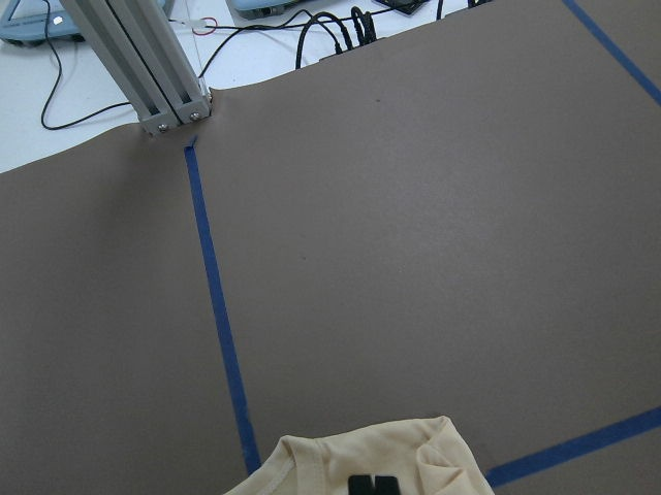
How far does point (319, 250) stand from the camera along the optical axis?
379 mm

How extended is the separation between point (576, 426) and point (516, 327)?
6.9cm

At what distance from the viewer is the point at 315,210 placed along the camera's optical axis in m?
0.399

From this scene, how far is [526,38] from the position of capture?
45.7 centimetres

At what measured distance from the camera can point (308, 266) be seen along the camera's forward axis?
374 millimetres

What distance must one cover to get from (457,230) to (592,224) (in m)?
0.097

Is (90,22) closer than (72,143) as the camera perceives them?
Yes

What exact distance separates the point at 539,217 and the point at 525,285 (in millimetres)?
59

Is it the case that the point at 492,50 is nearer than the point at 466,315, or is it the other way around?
the point at 466,315

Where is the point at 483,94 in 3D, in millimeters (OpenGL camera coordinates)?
(137, 137, -431)

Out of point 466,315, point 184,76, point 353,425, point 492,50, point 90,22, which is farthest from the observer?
point 492,50

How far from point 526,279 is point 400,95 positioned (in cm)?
21.2

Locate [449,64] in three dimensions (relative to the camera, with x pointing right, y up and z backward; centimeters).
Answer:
(11.3, 17.4, -45.8)

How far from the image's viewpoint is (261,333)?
35.3cm

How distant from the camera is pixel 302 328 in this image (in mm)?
349

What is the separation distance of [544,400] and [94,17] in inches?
16.61

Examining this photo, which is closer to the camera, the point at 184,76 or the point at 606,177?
the point at 606,177

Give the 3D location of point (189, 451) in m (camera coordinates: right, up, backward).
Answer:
(-0.095, -0.138, -0.319)

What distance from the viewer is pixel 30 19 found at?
2.503 feet

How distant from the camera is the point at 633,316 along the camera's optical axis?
0.315 m

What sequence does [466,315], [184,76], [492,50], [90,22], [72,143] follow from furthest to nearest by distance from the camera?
[72,143]
[492,50]
[184,76]
[90,22]
[466,315]

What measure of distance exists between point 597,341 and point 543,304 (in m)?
0.039

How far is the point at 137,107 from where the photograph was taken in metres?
0.440
